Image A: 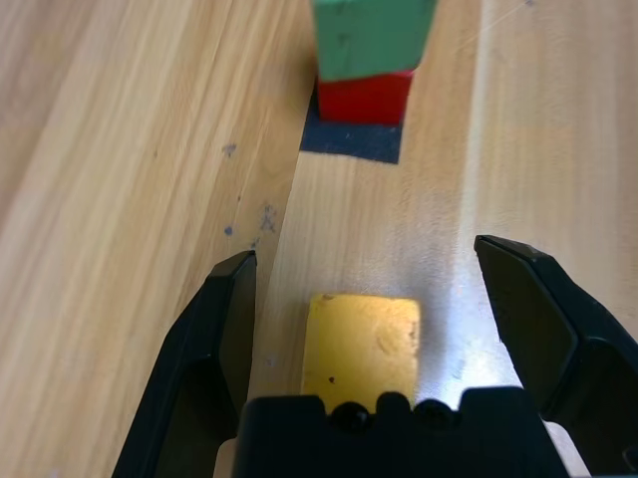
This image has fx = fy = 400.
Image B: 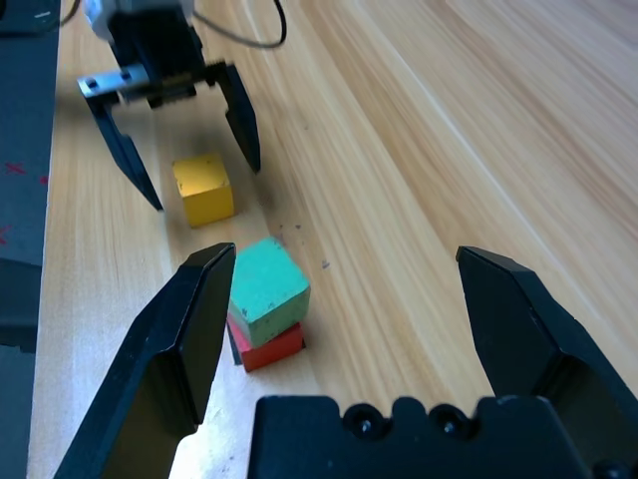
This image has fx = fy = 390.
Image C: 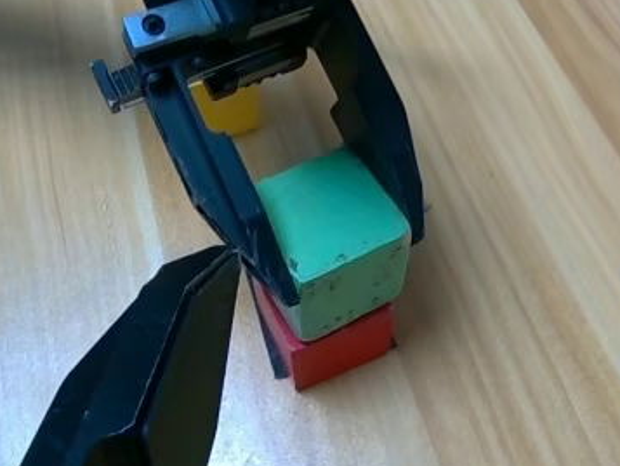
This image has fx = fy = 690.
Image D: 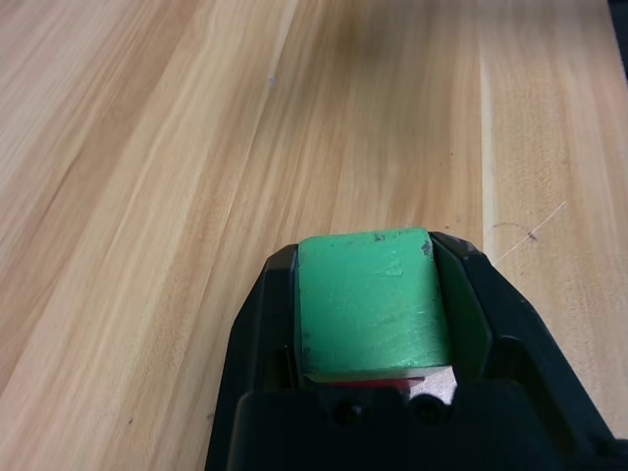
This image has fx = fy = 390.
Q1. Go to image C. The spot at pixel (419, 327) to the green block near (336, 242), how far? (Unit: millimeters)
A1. ~83 millimetres

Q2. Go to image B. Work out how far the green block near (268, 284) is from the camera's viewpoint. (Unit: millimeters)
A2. ~223 millimetres

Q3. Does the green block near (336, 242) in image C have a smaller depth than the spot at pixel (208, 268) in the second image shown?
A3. no

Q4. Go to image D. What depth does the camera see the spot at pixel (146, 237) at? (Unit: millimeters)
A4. ~210 millimetres

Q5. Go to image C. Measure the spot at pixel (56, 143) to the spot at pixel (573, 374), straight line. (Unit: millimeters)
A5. ~258 millimetres

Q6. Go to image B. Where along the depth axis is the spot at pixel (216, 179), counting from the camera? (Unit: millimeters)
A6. ~314 millimetres

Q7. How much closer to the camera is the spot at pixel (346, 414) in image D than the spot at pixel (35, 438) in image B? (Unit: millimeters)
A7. 168 millimetres

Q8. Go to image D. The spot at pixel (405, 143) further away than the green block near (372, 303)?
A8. yes

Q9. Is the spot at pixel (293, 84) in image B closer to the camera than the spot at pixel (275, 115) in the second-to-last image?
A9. no

